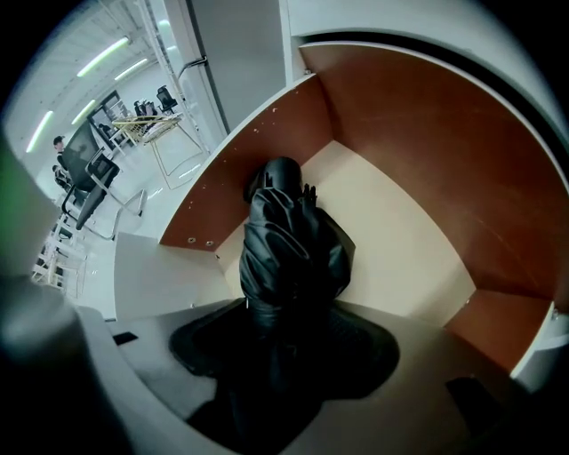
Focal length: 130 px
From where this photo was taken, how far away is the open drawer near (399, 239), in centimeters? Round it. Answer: Around 11 centimeters.
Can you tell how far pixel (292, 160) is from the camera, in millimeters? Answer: 119 millimeters from the camera.
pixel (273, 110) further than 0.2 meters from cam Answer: No
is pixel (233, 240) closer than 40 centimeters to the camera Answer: Yes
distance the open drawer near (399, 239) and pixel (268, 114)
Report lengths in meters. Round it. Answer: Roughly 0.18 meters.
